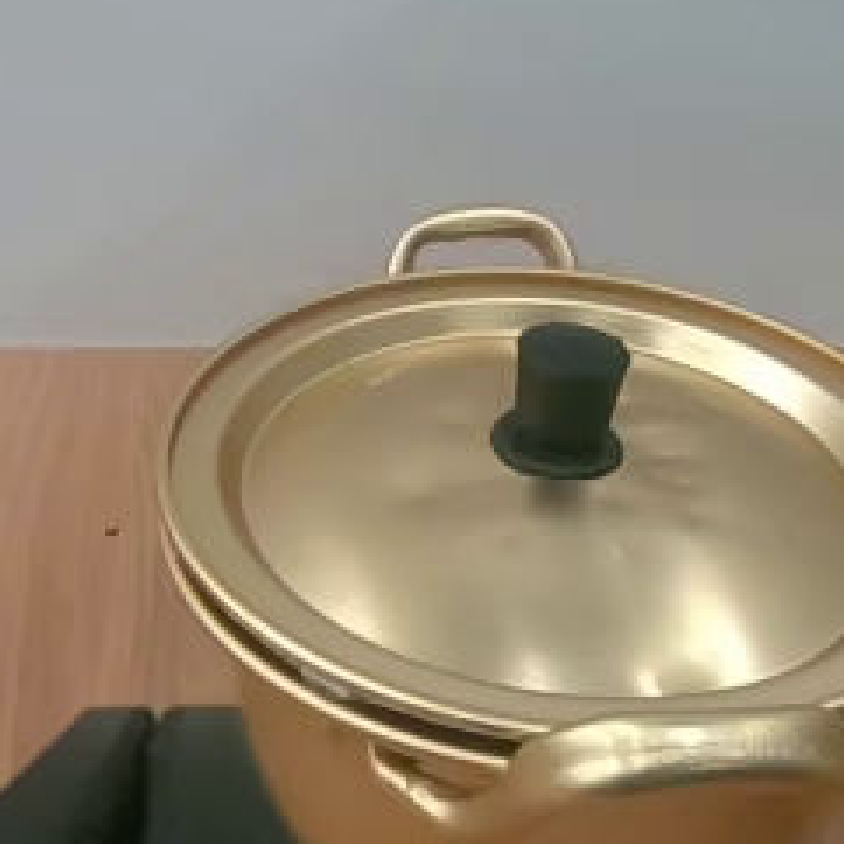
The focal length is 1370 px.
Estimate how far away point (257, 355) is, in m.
0.327
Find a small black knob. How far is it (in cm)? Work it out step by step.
Location: (565, 400)
Edge pixels: (553, 479), (569, 322)
Apparent span = √((569 − 553)² + (479 − 322)²) = 158 px
True span ≈ 3.3 cm
Distance from the camera = focal length × true span / apparent span = 1370 × 3.3 / 158 = 28.6 cm
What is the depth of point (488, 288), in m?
0.359
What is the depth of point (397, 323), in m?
0.345
